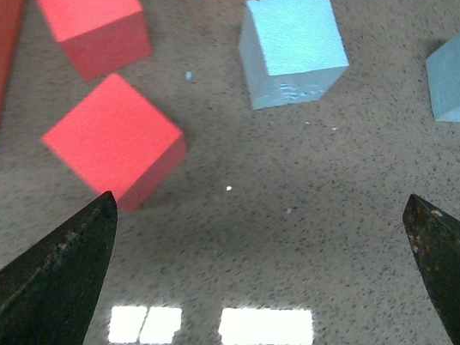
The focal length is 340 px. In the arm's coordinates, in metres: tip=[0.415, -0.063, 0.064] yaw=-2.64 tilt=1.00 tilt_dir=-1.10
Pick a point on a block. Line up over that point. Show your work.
Block: at (91, 8)
Where the gripper would land: (223, 272)
Offset right in the picture ≈ -0.098 m
Offset up in the picture ≈ 0.155 m
Picture right, in the arm's axes = (cos(yaw), sin(yaw)) = (cos(-2.64), sin(-2.64)) = (-0.877, -0.481)
Picture up, in the arm's axes = (-sin(yaw), cos(yaw)) = (0.481, -0.877)
Move = offset right · picture right + offset up · picture up = -0.098 · (-0.877, -0.481) + 0.155 · (0.481, -0.877) = (0.161, -0.089) m
New position = tip + move = (0.415, -0.063) + (0.161, -0.089) = (0.576, -0.152) m
Length of the move = √(0.161² + (-0.089)²) = 0.184 m
Lined up before moving (within 0.02 m)? 0.184 ≥ 0.02, so no
